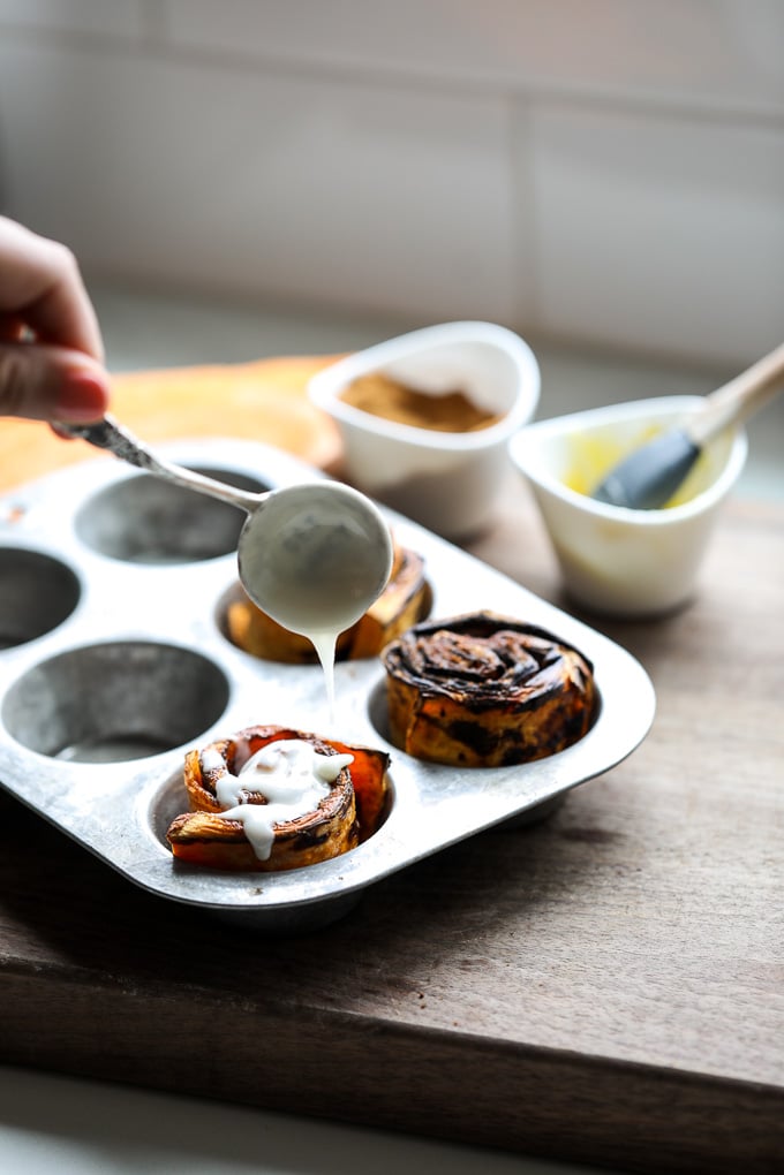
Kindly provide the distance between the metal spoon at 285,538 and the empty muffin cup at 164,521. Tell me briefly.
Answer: The distance is about 6.9 inches.
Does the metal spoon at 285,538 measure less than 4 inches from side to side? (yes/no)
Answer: Yes.
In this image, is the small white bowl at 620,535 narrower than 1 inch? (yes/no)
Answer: No.
